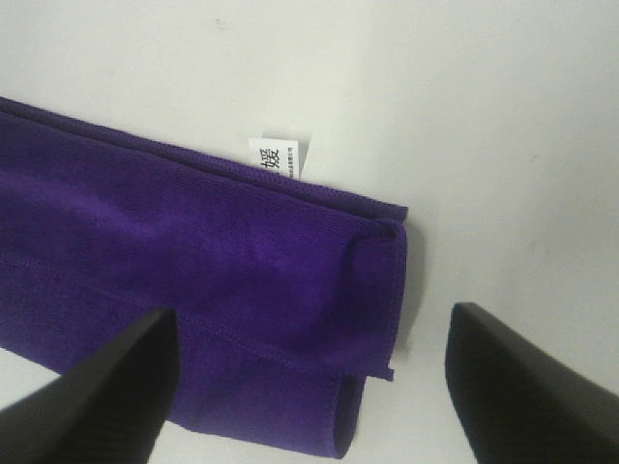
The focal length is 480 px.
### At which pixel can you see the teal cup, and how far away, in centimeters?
no teal cup in this image

